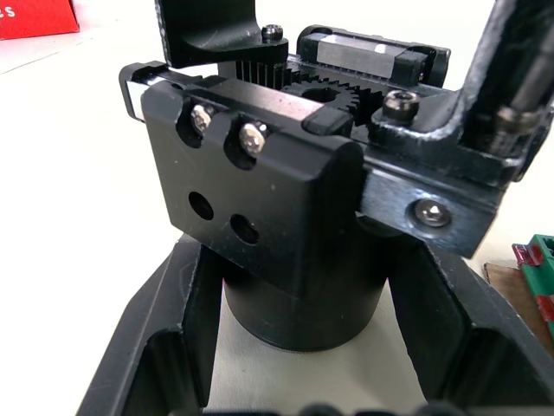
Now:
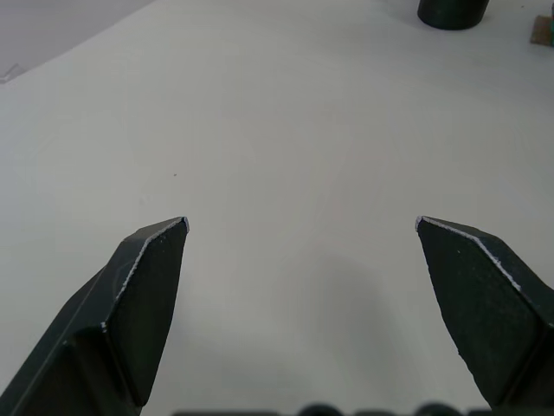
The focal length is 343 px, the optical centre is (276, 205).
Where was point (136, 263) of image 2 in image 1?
on the gripper
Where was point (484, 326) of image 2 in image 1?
on the gripper
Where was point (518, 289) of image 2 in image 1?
on the gripper
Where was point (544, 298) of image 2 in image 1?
on the gripper
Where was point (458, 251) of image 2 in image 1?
on the gripper
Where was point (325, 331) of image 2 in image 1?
out of view
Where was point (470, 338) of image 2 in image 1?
on the gripper
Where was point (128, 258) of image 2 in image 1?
on the gripper
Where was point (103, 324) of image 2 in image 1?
on the gripper
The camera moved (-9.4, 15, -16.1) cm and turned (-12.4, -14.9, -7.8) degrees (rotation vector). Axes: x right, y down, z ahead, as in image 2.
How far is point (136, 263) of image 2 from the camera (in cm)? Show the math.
In image 1: it moves with the camera, so can't triangulate
Depth by eye ≈ 6.7 cm
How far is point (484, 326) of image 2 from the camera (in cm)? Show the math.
In image 1: it moves with the camera, so can't triangulate
Depth by eye ≈ 7.0 cm
